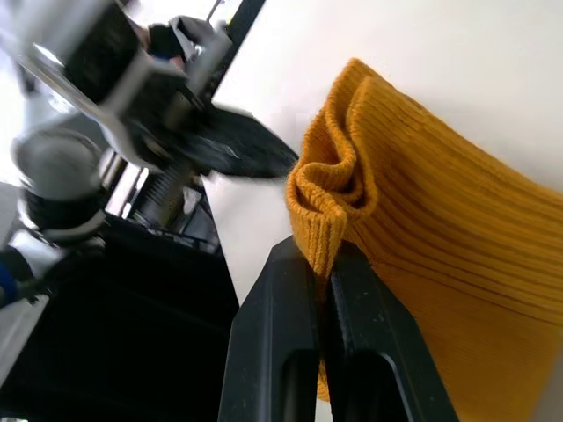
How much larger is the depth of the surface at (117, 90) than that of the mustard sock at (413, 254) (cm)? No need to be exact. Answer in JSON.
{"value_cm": 7}

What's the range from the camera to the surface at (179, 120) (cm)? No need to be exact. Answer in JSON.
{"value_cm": 18}

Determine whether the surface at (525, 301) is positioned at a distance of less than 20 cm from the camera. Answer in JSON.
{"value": true}

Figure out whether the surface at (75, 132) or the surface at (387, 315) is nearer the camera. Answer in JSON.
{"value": "surface at (387, 315)"}

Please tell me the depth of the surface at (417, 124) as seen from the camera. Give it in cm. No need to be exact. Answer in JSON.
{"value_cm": 10}

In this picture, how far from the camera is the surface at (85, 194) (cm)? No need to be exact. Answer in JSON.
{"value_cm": 30}

